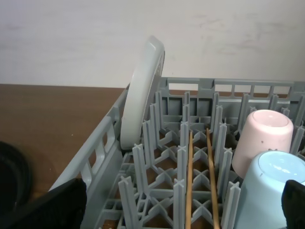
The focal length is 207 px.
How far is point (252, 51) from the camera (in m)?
0.570
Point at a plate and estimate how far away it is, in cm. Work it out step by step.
Pixel: (140, 89)
Opposite edges: (123, 149), (158, 40)
Size in pixels = √((158 - 123)² + (149 - 40)²) = 114 px
True size ≈ 15.3 cm
Distance from the camera = focal length · true size / size in pixels = 207 · 15.3 / 114 = 27.8 cm
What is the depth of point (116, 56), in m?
0.597
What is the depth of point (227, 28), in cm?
54.6
